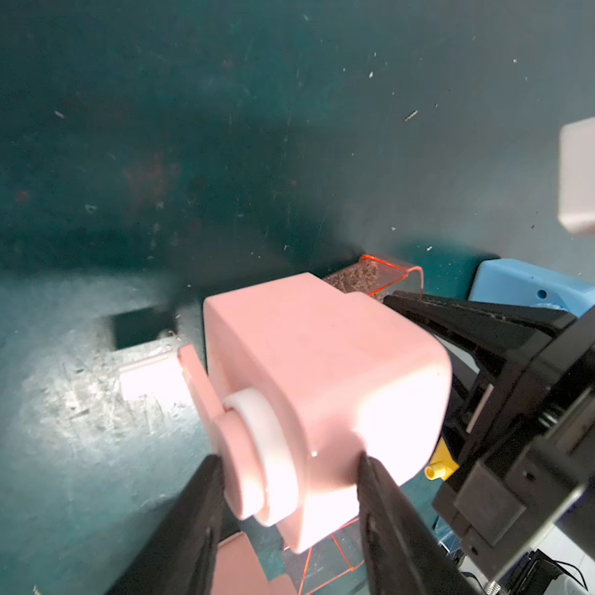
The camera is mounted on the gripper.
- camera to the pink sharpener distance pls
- ~3.4 inches
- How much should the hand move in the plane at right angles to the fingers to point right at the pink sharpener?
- right by 0.3 inches and up by 1.2 inches
